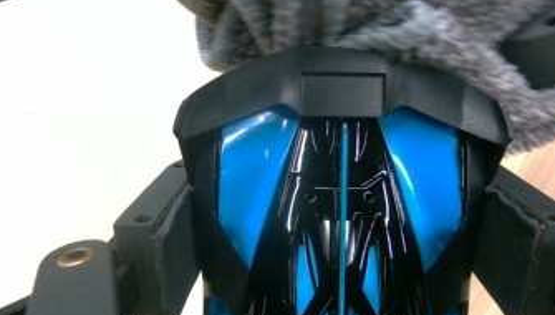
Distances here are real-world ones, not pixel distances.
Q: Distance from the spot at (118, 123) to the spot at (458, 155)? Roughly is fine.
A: 22 centimeters
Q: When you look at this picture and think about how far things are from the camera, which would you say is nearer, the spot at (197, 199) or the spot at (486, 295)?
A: the spot at (197, 199)
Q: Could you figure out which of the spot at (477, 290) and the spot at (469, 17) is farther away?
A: the spot at (477, 290)
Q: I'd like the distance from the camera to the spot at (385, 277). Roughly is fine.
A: 7 centimeters
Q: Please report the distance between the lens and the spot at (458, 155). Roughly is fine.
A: 8 centimeters
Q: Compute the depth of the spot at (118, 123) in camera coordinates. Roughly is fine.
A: 24 centimeters
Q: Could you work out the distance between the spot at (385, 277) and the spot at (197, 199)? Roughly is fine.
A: 4 centimeters
